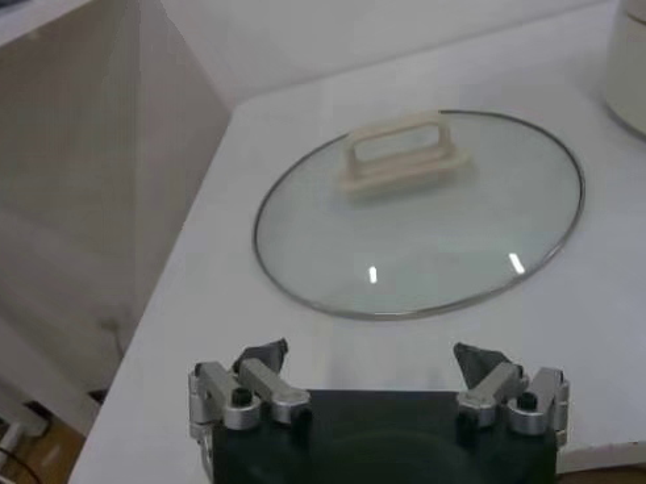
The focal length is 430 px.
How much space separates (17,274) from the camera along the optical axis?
0.970 metres

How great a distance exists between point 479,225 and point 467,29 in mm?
423

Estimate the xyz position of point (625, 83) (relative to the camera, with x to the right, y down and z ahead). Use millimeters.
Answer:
(247, -129, 333)

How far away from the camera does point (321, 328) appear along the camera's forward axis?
297 mm

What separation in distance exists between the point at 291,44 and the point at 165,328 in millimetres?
470

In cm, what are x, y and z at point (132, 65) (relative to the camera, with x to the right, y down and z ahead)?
(-28.6, -26.7, 67.4)

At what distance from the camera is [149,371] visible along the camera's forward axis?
315 mm

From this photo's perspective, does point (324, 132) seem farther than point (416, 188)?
Yes

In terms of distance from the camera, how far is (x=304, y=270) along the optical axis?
13.50 inches

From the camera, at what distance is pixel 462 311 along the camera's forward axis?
0.273m

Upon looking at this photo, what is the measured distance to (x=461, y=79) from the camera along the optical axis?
0.521 metres

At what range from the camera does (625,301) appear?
0.240 metres

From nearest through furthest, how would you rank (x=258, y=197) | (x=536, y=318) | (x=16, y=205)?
(x=536, y=318) → (x=258, y=197) → (x=16, y=205)

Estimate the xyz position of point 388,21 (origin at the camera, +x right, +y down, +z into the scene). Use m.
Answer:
(0.095, -0.315, 0.612)

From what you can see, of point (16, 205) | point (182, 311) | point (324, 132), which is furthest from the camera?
point (16, 205)

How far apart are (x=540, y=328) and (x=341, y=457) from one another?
0.173 m

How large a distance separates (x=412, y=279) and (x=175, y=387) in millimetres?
177

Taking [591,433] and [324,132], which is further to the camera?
[324,132]

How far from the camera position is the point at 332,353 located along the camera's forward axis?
0.922 feet

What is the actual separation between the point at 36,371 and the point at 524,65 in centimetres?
112.5

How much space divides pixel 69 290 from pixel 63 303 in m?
0.053

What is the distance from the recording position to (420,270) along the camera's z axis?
0.306m

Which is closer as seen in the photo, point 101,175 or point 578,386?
point 578,386
